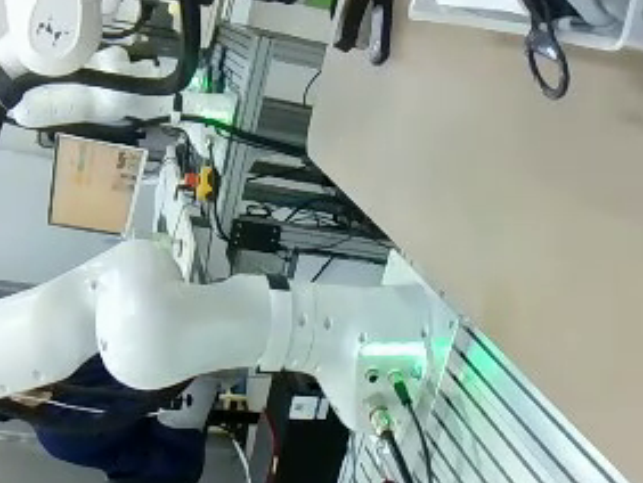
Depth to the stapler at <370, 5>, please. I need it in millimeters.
Around 918mm

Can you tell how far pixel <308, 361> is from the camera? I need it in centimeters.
Around 99.8cm

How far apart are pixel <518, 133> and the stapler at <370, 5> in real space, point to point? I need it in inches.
Around 15.6in

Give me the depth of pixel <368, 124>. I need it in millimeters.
Around 893mm

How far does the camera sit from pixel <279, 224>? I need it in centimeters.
Around 272.0cm

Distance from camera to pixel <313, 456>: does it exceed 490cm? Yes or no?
No

